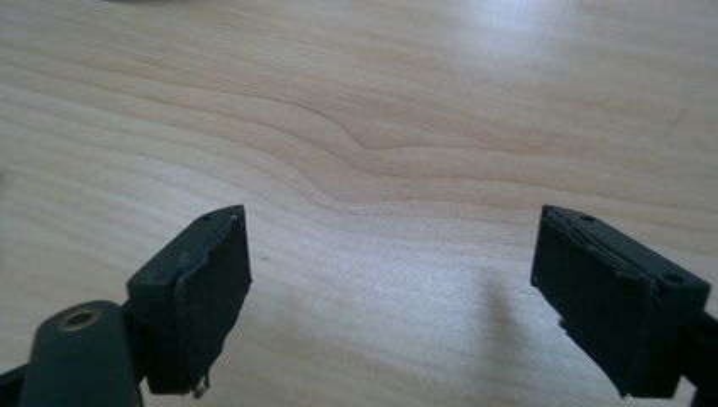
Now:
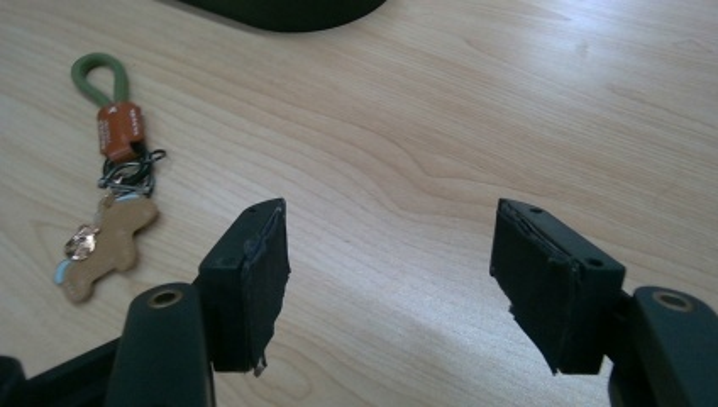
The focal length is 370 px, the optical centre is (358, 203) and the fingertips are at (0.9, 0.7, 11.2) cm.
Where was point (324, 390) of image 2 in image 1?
out of view
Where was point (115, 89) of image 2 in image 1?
out of view
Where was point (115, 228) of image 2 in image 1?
out of view
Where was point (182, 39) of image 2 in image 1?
[23, 22]
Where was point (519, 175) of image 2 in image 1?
[487, 130]
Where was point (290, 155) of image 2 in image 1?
[177, 151]
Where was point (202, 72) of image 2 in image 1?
[52, 59]
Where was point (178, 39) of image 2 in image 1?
[18, 22]
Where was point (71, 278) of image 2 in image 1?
out of view
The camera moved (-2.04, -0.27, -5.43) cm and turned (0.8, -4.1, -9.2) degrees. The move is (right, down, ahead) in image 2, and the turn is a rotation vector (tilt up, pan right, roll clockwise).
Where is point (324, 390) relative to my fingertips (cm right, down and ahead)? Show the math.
Same point in image 1: out of view, so can't triangulate
Depth by eye ~ 15.3 cm
Right of the camera = (x - centre x) * depth / focal length = (324 - 358) * 15.3 / 370 = -1.4 cm
Down from the camera = (y - centre y) * depth / focal length = (390 - 203) * 15.3 / 370 = 7.7 cm
Offset = (right, down, depth) - fingertips = (-1.4, 7.7, 15.3) - (0.9, 0.7, 11.2) = (-2.3, 7.0, 4.1) cm
If I closed now, would that point be between the fingertips? no
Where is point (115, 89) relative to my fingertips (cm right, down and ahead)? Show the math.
Same point in image 1: out of view, so can't triangulate
Depth by eye ~ 23.4 cm
Right of the camera ~ -15.5 cm
Down from the camera ~ -7.3 cm
Offset = (right, down, depth) - fingertips = (-15.5, -7.3, 23.4) - (0.9, 0.7, 11.2) = (-16.4, -8.0, 12.2) cm
If I closed now, would that point be between the fingertips? no
